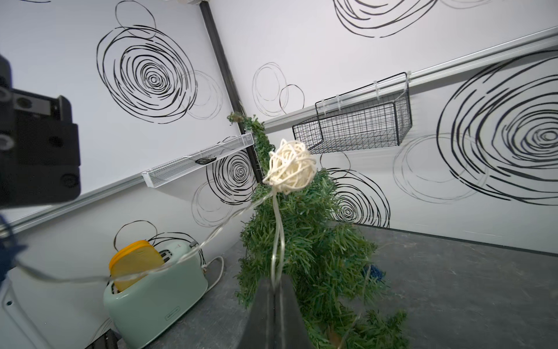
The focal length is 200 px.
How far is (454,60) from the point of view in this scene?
16.32 inches

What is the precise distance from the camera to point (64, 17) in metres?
0.561

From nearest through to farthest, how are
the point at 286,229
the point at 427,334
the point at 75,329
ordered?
the point at 286,229
the point at 427,334
the point at 75,329

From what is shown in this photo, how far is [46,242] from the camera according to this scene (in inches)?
20.69

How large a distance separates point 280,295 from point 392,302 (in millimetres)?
493

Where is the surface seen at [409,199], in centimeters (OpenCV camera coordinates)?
(42.7, 7.6, 61.1)

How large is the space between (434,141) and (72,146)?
0.688m

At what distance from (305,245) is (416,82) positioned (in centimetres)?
48.4

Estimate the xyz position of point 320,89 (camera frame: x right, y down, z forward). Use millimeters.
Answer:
(162, -271, 673)

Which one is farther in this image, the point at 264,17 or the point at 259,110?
the point at 259,110

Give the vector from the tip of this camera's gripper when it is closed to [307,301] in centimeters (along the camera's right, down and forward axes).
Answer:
(4.4, 10.4, 15.9)

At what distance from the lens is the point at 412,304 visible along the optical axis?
1.363 feet

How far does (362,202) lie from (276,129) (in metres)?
0.450

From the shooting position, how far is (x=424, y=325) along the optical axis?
37.5 centimetres

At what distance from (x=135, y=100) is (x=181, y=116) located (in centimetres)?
15.5

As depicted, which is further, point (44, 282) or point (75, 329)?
point (75, 329)

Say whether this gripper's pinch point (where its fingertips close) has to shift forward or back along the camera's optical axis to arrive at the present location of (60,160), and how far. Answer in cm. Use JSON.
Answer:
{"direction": "forward", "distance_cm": 2.0}

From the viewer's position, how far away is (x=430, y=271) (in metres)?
0.469

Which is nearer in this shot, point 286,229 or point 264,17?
point 286,229

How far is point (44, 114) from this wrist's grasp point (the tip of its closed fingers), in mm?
164

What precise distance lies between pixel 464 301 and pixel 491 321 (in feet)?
0.137

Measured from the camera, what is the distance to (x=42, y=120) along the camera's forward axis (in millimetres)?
113

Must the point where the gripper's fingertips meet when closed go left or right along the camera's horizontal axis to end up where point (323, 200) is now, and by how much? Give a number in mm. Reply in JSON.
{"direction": "right", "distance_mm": 63}

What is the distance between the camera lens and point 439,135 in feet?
1.669

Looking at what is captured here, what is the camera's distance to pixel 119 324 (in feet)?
1.575

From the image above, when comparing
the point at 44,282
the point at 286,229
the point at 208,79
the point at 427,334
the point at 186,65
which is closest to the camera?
the point at 286,229

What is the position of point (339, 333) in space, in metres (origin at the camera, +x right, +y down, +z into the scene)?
(0.096, 0.214, 0.282)
